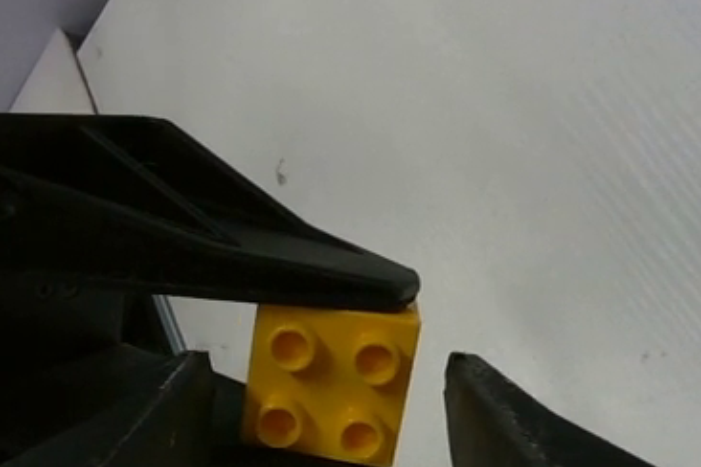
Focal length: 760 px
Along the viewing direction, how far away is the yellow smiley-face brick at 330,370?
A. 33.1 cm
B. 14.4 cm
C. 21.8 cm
B.
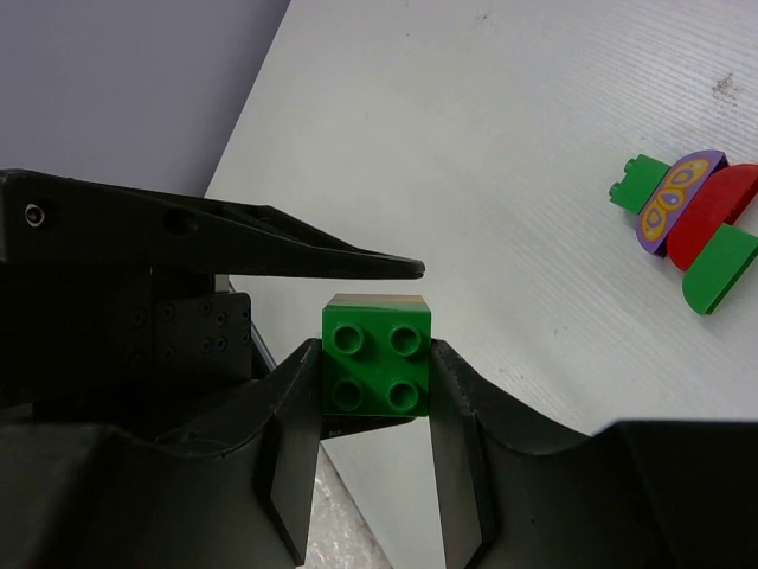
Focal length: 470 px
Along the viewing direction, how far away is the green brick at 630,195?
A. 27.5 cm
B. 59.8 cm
A.
